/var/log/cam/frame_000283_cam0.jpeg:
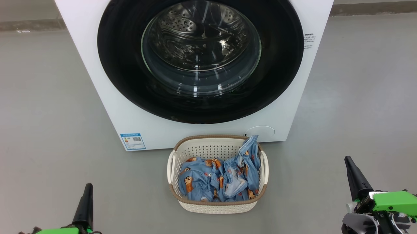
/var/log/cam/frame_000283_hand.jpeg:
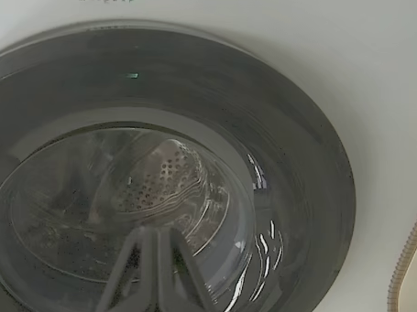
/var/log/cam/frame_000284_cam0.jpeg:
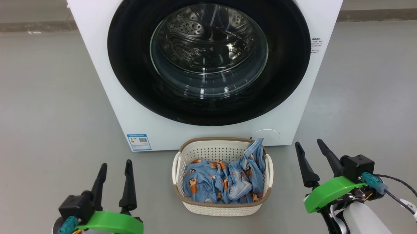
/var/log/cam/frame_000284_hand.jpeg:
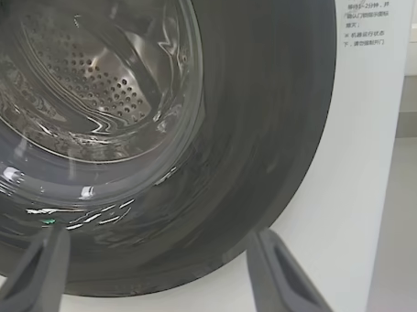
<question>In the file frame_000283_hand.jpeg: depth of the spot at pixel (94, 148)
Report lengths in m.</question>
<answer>0.448</answer>
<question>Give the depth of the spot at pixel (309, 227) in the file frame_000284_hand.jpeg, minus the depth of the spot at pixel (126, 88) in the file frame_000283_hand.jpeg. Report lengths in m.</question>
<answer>0.075</answer>
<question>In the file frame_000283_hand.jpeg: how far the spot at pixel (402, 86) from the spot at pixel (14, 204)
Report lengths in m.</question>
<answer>0.403</answer>
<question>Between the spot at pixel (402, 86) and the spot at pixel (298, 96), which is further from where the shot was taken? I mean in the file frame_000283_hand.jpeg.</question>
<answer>spot at pixel (402, 86)</answer>
